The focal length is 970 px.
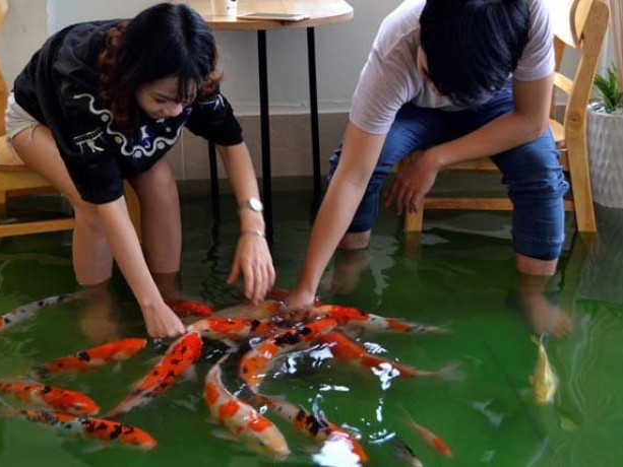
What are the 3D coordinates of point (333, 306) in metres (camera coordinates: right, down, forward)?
(0.06, 0.20, 2.62)

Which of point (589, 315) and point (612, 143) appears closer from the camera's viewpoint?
point (589, 315)

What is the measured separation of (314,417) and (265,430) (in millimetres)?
111

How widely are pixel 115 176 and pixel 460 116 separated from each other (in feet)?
3.56

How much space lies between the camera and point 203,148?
398 cm

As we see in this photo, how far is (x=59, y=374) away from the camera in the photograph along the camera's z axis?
7.64ft

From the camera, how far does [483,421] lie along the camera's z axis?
7.09 feet

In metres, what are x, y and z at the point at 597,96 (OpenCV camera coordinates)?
(1.11, -0.53, 3.85)

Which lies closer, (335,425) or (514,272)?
(335,425)

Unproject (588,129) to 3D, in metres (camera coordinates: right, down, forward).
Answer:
(1.01, -0.38, 3.62)

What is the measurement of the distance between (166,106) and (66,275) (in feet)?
3.48

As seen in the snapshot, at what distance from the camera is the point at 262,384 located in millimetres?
2298

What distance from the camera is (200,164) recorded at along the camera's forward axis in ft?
13.2

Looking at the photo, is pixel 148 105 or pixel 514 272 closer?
pixel 148 105

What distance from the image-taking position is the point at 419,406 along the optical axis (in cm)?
223

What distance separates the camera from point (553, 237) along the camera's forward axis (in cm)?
289

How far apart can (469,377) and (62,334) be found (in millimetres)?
1069

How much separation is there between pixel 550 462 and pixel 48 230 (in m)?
1.89

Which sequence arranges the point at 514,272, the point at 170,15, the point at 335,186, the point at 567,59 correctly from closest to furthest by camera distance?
1. the point at 170,15
2. the point at 335,186
3. the point at 514,272
4. the point at 567,59

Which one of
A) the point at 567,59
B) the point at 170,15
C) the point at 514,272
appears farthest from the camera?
the point at 567,59

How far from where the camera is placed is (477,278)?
297cm

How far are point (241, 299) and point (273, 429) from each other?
0.75m

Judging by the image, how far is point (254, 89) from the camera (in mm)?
4009
